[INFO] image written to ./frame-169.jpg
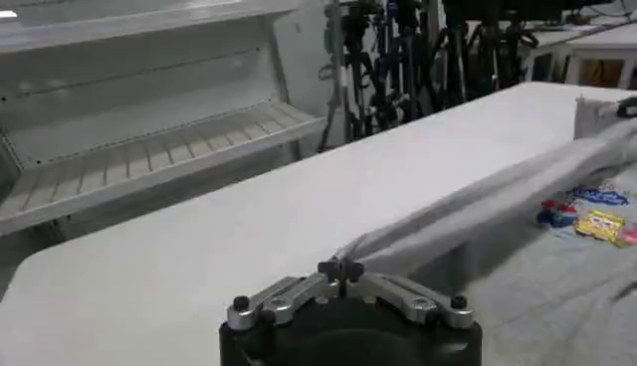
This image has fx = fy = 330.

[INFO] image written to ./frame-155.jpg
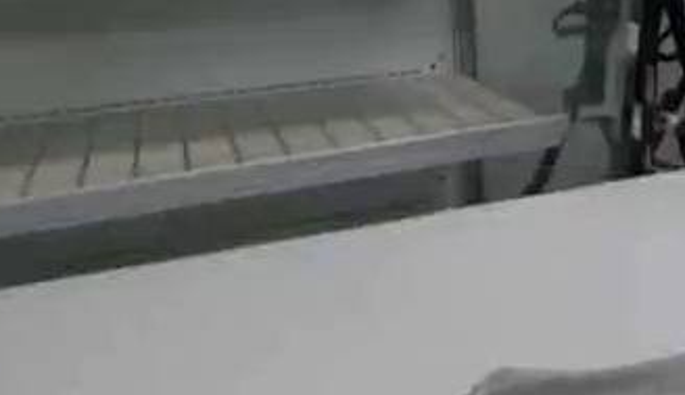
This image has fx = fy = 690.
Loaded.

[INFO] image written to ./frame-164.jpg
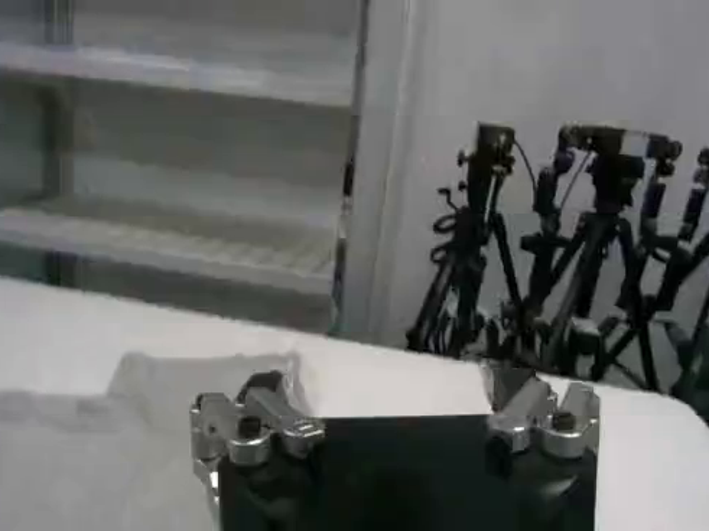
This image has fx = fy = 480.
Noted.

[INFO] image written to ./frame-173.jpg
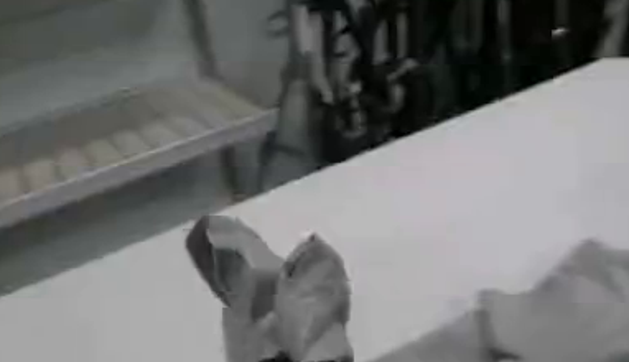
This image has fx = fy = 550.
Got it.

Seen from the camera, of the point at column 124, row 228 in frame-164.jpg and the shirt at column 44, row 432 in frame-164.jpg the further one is the point at column 124, row 228 in frame-164.jpg.
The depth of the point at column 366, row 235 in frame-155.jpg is 452 mm.
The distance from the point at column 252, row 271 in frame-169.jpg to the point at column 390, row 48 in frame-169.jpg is 1112 mm.
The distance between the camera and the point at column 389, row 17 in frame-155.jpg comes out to 1181 mm.
